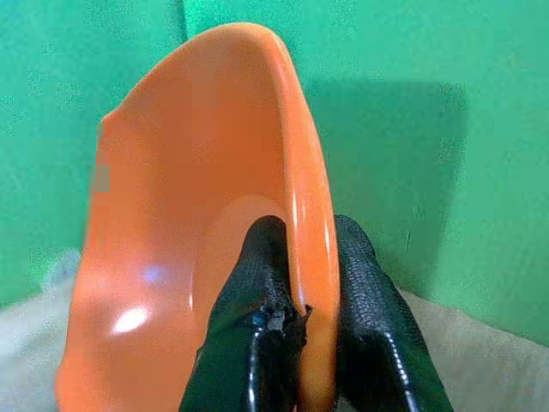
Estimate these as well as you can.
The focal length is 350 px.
From this vantage point, how far off is the spot at pixel x=416, y=327?
(A) 2.4 inches (B) 4.6 inches
Answer:
A
Along the viewing direction, how far away is the spot at pixel x=512, y=45?
(A) 19.7 inches (B) 9.1 inches
Answer:
B
Range to the spot at pixel x=153, y=234?
(A) 4.3 inches (B) 8.4 inches
Answer:
B
Give me the range from the camera to the spot at pixel x=133, y=162.
(A) 3.1 inches (B) 8.1 inches (C) 1.9 inches (D) 5.0 inches
Answer:
B
Tell me the distance between the camera and the spot at pixel x=436, y=127.
(A) 5.7 inches (B) 2.9 inches (C) 21.8 inches (D) 11.2 inches
Answer:
D
how far away is the spot at pixel x=256, y=277 from the camera in this shot
(A) 5.1 inches (B) 1.3 inches (C) 0.7 inches (D) 2.6 inches
Answer:
D
What's the distance to the spot at pixel x=28, y=159 from the camera position?
(A) 6.3 inches (B) 12.7 inches (C) 25.6 inches
Answer:
B
